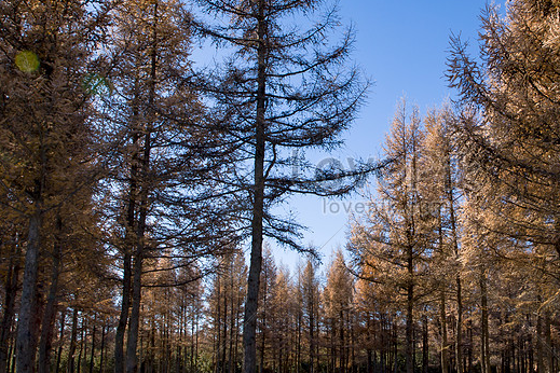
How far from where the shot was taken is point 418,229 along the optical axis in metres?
24.5

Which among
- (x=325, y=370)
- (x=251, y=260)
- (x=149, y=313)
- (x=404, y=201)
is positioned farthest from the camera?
(x=325, y=370)

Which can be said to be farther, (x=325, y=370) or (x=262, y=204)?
(x=325, y=370)

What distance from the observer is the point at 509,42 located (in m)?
11.9

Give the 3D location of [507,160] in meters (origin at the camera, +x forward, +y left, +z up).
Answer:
(11.67, -4.76, 0.55)

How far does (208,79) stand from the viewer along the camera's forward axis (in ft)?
48.2

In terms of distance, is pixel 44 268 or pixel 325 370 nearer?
pixel 44 268

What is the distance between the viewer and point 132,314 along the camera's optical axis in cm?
1815

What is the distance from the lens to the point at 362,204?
1021 inches

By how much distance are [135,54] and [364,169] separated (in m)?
6.04

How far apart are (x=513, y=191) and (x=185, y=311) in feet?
112

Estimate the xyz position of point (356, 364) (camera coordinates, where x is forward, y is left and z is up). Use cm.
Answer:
(5286, -716, -1608)

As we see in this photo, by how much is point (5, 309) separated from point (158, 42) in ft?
29.6

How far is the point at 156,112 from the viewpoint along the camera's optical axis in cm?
1456

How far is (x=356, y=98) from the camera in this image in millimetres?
14541

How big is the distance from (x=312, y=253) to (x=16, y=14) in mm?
8355

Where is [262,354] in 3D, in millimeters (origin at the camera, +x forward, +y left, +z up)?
(49312, 1046, -13693)

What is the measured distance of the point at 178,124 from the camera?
47.2 ft

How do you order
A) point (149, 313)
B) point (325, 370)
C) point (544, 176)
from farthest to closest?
1. point (325, 370)
2. point (149, 313)
3. point (544, 176)

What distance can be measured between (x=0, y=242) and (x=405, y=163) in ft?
54.3

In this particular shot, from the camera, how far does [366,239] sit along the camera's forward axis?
1006 inches

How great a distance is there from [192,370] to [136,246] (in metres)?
43.1

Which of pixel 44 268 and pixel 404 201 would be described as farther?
pixel 404 201
